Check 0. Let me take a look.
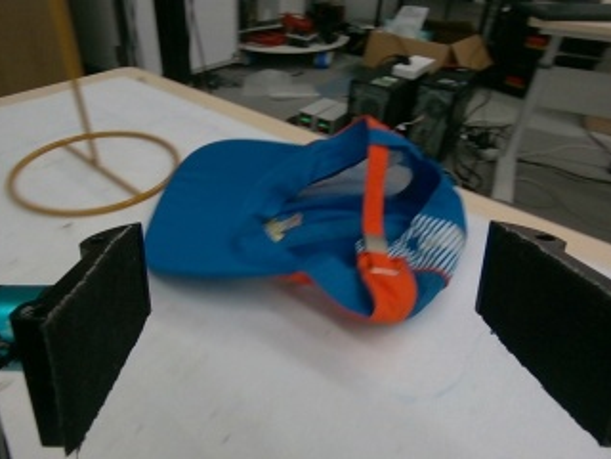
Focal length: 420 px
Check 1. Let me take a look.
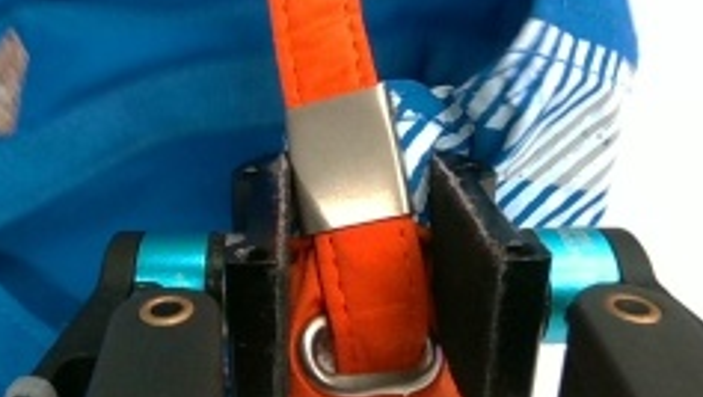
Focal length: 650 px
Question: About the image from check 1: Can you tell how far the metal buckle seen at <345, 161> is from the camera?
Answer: 9 cm

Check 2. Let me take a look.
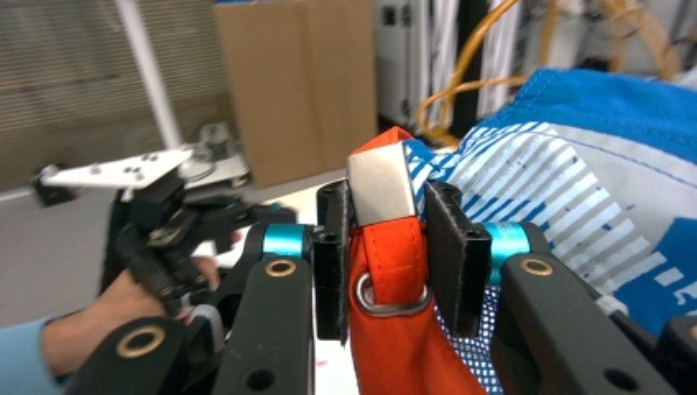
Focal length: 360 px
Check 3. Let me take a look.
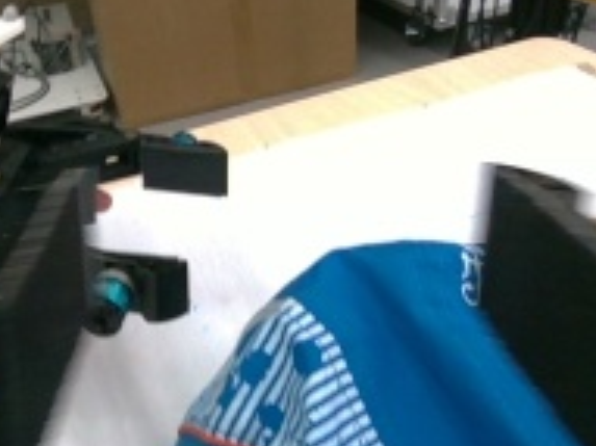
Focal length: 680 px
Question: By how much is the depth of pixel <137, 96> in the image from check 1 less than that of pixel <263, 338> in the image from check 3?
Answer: 8 cm

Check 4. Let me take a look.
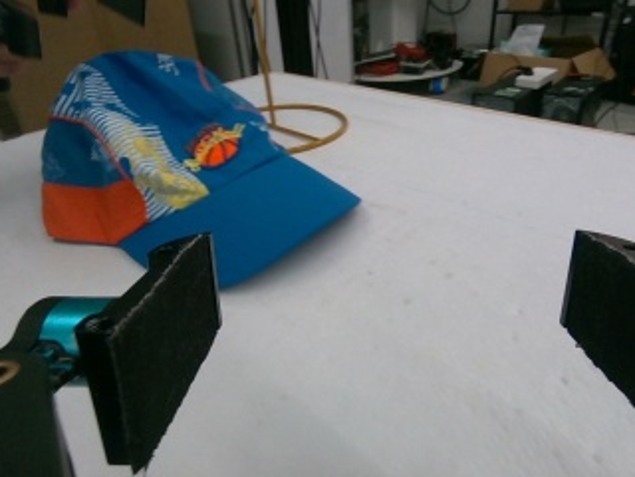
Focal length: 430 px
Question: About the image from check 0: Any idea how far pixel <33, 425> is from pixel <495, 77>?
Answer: 291 cm

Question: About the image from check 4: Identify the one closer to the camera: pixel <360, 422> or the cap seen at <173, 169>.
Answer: Pixel <360, 422>

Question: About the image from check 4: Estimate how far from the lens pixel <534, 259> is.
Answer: 24 cm

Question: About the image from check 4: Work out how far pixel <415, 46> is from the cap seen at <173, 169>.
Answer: 301 cm

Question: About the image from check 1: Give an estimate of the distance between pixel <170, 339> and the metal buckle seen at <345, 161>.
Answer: 4 cm

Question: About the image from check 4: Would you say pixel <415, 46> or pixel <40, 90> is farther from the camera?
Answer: Pixel <415, 46>

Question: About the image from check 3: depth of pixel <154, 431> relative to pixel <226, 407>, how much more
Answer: 9 cm

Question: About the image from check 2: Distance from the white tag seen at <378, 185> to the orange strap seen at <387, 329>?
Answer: 4 cm

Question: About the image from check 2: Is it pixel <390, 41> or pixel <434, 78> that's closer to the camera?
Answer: Pixel <434, 78>

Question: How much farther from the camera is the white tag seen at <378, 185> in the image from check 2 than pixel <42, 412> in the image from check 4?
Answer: 5 cm

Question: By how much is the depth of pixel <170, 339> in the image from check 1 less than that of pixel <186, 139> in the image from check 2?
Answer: 229 cm

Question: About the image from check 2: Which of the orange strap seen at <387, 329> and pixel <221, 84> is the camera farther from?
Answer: Pixel <221, 84>

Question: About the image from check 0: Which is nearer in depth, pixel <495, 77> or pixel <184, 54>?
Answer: Pixel <184, 54>

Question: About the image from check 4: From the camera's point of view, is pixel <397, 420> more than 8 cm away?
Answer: Yes

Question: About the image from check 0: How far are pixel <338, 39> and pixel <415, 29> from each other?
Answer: 64 cm

